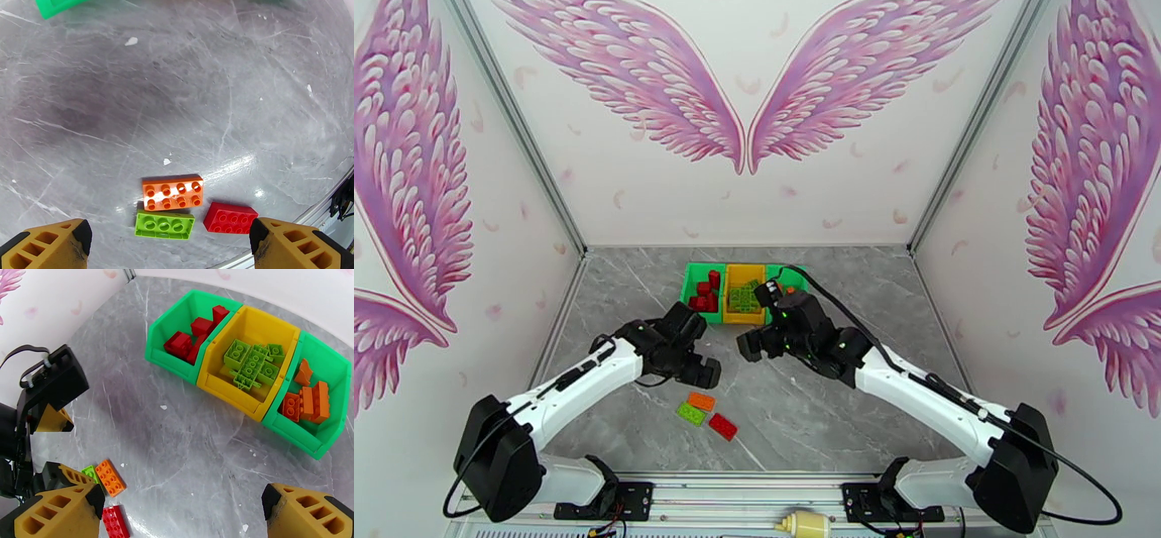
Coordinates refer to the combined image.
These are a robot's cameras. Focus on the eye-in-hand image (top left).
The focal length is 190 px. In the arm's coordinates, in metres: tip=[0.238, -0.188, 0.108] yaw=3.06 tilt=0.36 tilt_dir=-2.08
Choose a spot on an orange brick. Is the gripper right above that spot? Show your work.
Orange brick: at (173, 192)
Where the gripper would land: (157, 172)
Offset right in the image ~ 0.015 m
Offset up in the image ~ -0.020 m
Image right, in the arm's axes = (cos(yaw), sin(yaw)) = (cos(3.06), sin(3.06)) = (-0.997, 0.082)
Image up, in the arm's axes = (-sin(yaw), cos(yaw)) = (-0.082, -0.997)
Move = offset right * image right + offset up * image up = 0.015 * (-0.997, 0.082) + (-0.020) * (-0.082, -0.997) = (-0.013, 0.021) m
Goal = tip + move = (0.238, -0.188) + (-0.013, 0.021) = (0.225, -0.167) m
Distance to move = sqrt((-0.013)**2 + 0.021**2) = 0.025 m
Lined up (within 0.02 m)? 0.025 >= 0.02, so no
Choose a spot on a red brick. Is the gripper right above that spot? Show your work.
Red brick: at (230, 217)
Where the gripper would land: (157, 172)
Offset right in the image ~ 0.080 m
Offset up in the image ~ -0.055 m
Image right, in the arm's axes = (cos(yaw), sin(yaw)) = (cos(3.06), sin(3.06)) = (-0.997, 0.082)
Image up, in the arm's axes = (-sin(yaw), cos(yaw)) = (-0.082, -0.997)
Move = offset right * image right + offset up * image up = 0.080 * (-0.997, 0.082) + (-0.055) * (-0.082, -0.997) = (-0.075, 0.061) m
Goal = tip + move = (0.238, -0.188) + (-0.075, 0.061) = (0.163, -0.127) m
Distance to move = sqrt((-0.075)**2 + 0.061**2) = 0.097 m
Lined up (within 0.02 m)? 0.097 >= 0.02, so no
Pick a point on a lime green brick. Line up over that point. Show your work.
Lime green brick: at (164, 225)
Where the gripper would land: (157, 172)
Offset right in the image ~ 0.005 m
Offset up in the image ~ -0.064 m
Image right, in the arm's axes = (cos(yaw), sin(yaw)) = (cos(3.06), sin(3.06)) = (-0.997, 0.082)
Image up, in the arm's axes = (-sin(yaw), cos(yaw)) = (-0.082, -0.997)
Move = offset right * image right + offset up * image up = 0.005 * (-0.997, 0.082) + (-0.064) * (-0.082, -0.997) = (0.000, 0.064) m
Goal = tip + move = (0.238, -0.188) + (0.000, 0.064) = (0.238, -0.124) m
Distance to move = sqrt(0.000**2 + 0.064**2) = 0.064 m
Lined up before moving (within 0.02 m)? 0.064 >= 0.02, so no
